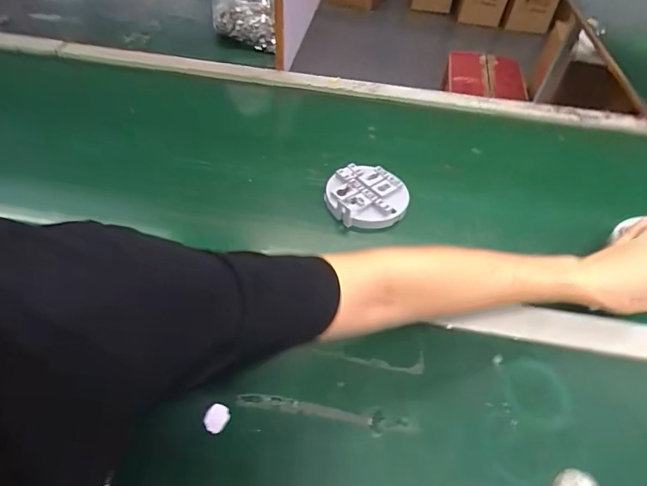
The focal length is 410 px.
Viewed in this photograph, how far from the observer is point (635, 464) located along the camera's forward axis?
332mm

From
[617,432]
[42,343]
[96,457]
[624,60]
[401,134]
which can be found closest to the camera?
[42,343]

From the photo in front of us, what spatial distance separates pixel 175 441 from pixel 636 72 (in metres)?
1.504

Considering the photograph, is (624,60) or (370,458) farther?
(624,60)

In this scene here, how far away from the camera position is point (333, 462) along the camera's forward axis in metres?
0.325

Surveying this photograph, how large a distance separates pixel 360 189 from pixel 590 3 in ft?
4.002

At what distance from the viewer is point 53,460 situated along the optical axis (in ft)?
0.990

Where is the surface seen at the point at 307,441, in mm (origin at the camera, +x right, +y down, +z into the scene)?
(-12, 159, 332)

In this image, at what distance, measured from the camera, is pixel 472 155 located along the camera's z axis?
588 millimetres

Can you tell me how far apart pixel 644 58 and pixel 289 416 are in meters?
1.444

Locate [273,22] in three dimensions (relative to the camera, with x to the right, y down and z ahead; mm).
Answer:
(-93, -409, 763)

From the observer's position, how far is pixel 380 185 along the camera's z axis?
1.699 ft

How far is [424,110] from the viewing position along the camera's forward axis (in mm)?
685

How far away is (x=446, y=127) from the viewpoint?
0.634 metres

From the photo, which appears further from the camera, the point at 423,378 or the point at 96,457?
the point at 423,378

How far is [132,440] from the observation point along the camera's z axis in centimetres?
32.0

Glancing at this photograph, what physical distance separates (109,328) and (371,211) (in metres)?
0.323

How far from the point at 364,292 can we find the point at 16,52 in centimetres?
81.4

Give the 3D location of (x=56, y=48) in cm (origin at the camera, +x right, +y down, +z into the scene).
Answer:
(-48.3, -35.1, 74.6)

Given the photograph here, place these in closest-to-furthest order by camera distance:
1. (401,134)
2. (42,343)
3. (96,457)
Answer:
(42,343) → (96,457) → (401,134)

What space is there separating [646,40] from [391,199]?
1.190 metres

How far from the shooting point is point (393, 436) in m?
0.337
